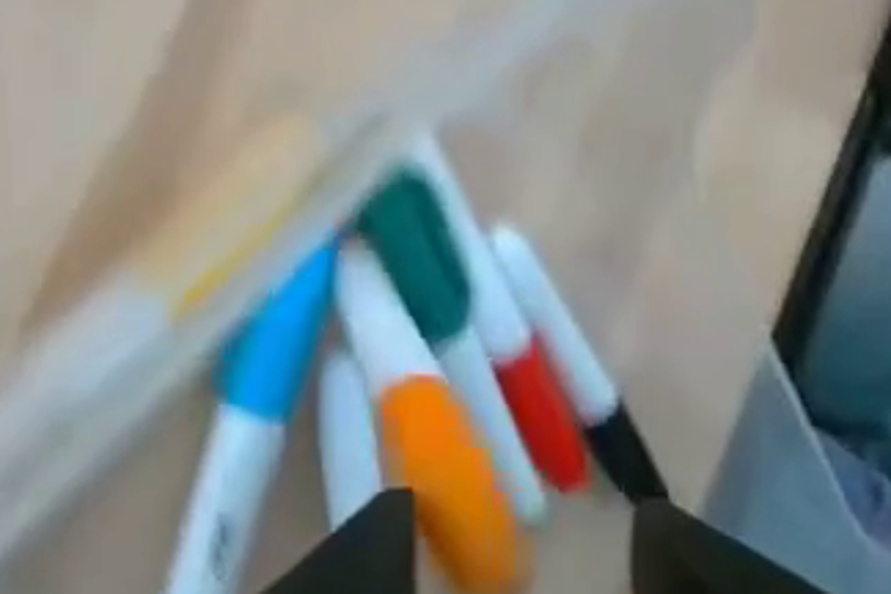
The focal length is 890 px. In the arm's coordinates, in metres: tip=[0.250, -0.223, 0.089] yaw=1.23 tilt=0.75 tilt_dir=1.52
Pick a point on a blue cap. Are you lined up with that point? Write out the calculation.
Blue cap: at (262, 372)
Where the gripper would land if lowered vertically: (284, 452)
Gap right in the image ≈ -0.004 m
Gap up in the image ≈ 0.014 m
Image right, in the arm's axes = (cos(yaw), sin(yaw)) = (cos(1.23), sin(1.23)) = (0.334, 0.942)
Image up, in the arm's axes = (-sin(yaw), cos(yaw)) = (-0.942, 0.334)
Move = gap right · image right + gap up · image up = -0.004 · (0.334, 0.942) + 0.014 · (-0.942, 0.334) = (-0.015, 0.001) m
New position = tip + move = (0.250, -0.223) + (-0.015, 0.001) = (0.235, -0.222) m
Length of the move = √((-0.015)² + 0.001²) = 0.015 m
Lined up (within 0.02 m)? 0.015 < 0.02, so yes
